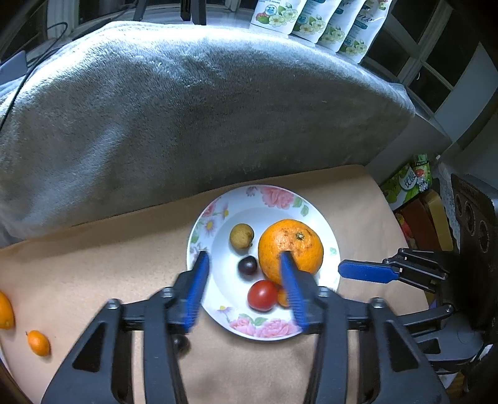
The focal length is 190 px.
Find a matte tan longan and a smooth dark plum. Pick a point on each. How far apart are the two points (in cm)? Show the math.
Matte tan longan: pixel (241, 236), depth ≈ 20.0 cm
Smooth dark plum: pixel (248, 265), depth ≈ 19.0 cm
Gap across the image ≈ 3.1 cm
Depth gap = 20.0 − 19.0 = 1.0 cm
Total distance = √(gap across the image² + depth gap²) = √(3.1² + 1.0²) = 3.3 cm
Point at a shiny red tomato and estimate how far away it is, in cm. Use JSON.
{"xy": [262, 295], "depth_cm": 17.2}
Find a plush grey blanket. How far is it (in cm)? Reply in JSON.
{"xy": [186, 108], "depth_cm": 11.3}
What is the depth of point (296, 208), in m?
0.236
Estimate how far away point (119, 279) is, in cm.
16.4
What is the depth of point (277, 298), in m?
0.178
